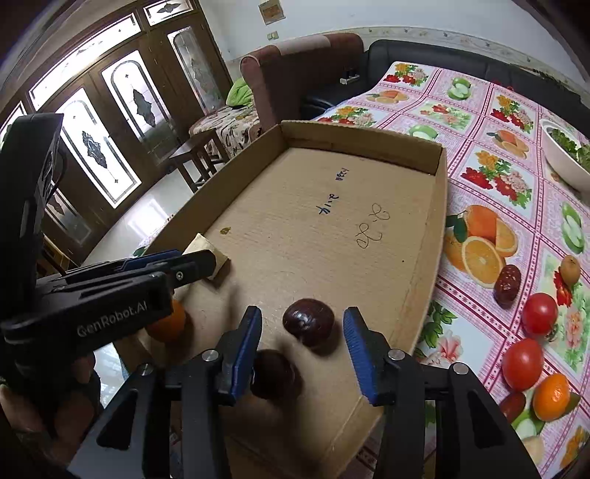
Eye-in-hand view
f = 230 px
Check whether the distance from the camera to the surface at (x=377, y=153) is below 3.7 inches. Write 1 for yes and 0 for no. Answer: 0
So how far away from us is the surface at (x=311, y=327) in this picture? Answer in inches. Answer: Roughly 4.7 inches
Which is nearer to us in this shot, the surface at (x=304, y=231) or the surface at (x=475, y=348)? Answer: The surface at (x=475, y=348)
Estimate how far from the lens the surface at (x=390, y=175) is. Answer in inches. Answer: Roughly 8.2 inches
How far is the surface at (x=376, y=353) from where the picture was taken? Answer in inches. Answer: Roughly 3.1 inches
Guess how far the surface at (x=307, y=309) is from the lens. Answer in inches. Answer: Roughly 4.9 inches
